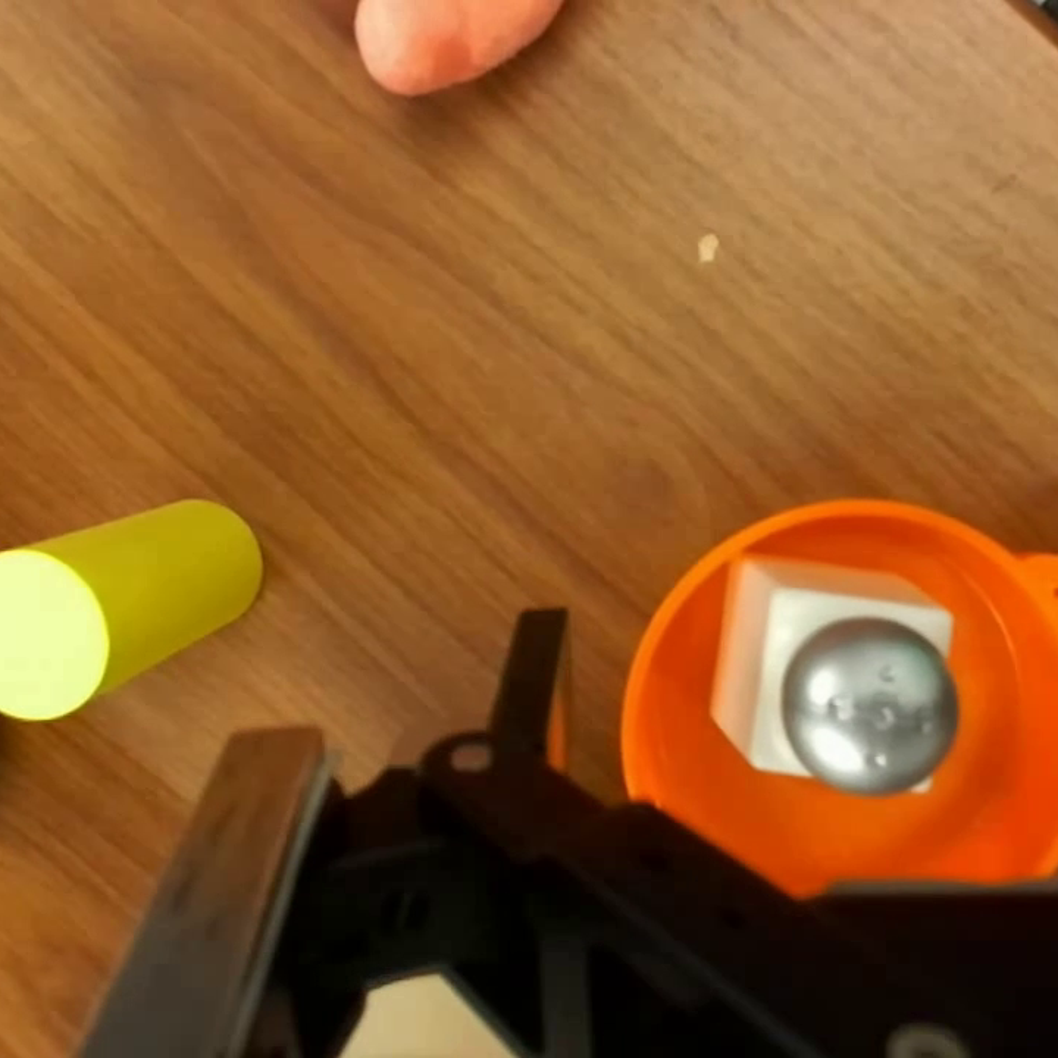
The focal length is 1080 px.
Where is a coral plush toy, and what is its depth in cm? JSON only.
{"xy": [435, 41], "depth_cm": 19.2}
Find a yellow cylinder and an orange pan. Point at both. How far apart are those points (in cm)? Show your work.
Yellow cylinder: pixel (77, 607), depth: about 18.9 cm
Orange pan: pixel (1049, 612), depth: about 20.2 cm
Gap in the image plane: about 17.5 cm
Depth gap = 20.2 - 18.9 = 1.3 cm
Total distance = sqrt(gap in the image plane^2 + depth gap^2) = sqrt(17.5^2 + 1.3^2) = 17.5 cm
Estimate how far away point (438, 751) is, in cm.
11.5
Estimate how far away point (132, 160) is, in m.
0.234
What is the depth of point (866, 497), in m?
0.227
